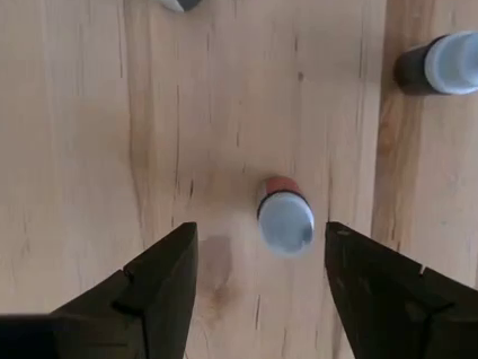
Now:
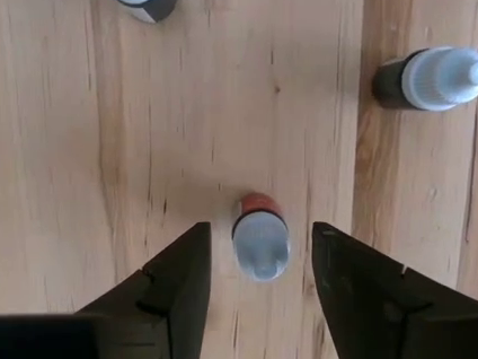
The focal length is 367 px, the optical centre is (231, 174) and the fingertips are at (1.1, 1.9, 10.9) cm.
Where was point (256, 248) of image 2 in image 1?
[280, 226]
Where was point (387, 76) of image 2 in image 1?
[409, 62]
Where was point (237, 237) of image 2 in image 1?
[262, 216]
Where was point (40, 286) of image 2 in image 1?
[72, 263]
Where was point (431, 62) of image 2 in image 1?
[454, 46]
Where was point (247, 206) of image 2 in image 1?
[271, 187]
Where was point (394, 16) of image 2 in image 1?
[417, 3]
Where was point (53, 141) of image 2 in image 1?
[86, 126]
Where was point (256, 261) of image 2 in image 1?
[280, 238]
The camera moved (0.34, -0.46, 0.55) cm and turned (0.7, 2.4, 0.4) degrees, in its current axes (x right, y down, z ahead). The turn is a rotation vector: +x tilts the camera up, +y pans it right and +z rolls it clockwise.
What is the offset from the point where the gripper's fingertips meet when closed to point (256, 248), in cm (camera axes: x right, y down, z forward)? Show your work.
Match in image 1: (280, 226)
Lens distortion: small
Without the rotation = (280, 226) rotated by (-0.7, -2.4, -0.4) degrees = (265, 230)
Shift in y = 230 - 248 = -18 px
Pixels from centre = 230 - 174 = 56 px
Depth = (focal length * move down - pixels from centre * move ahead) / shift = (367 * (-0.46) - 56 * 0.55) / (-18) = (-168.82 - 30.8) / (-18) = -199.62 / (-18) = 11.1 cm
Right of the camera = (x - centre x) * depth / focal length = (256 - 231) * 11.1 / 367 = 0.8 cm
Down from the camera = (y - centre y) * depth / focal length = (248 - 174) * 11.1 / 367 = 2.2 cm
From the fingertips = (right, down, depth) - fingertips = (0.8, 2.2, 11.1) - (1.1, 1.9, 10.9) = (-0.3, 0.3, 0.2) cm
Between the fingers? yes
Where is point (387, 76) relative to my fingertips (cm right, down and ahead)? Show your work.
Match in image 1: (409, 62)
Lens distortion: small
Without the rotation = (409, 62) rotated by (-0.7, -2.4, -0.4) degrees = (389, 68)
Shift in y = 68 - 76 = -8 px, too small to triangulate
Estimated depth: about 12.2 cm
Right of the camera = (x - centre x) * depth / focal length = (387 - 231) * 12.2 / 367 = 5.2 cm
Down from the camera = (y - centre y) * depth / focal length = (76 - 174) * 12.2 / 367 = -3.3 cm
From the fingertips = (right, down, depth) - fingertips = (5.2, -3.3, 12.2) - (1.1, 1.9, 10.9) = (4.1, -5.2, 1.3) cm
Between the fingers? no
